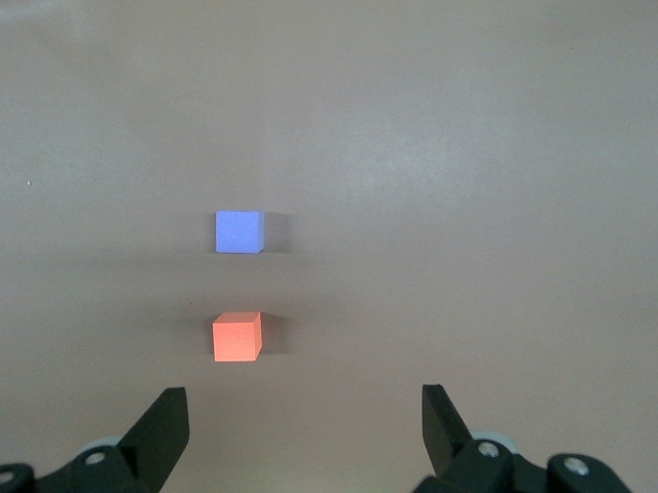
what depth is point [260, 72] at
60.5 centimeters
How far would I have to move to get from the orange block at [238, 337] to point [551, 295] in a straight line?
50.7 centimeters
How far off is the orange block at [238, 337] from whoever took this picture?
59.7 centimeters
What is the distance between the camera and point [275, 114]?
61.3 centimeters
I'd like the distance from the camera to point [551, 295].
64.8 centimeters
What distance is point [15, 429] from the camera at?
68.4 centimeters
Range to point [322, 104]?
61.1 centimeters
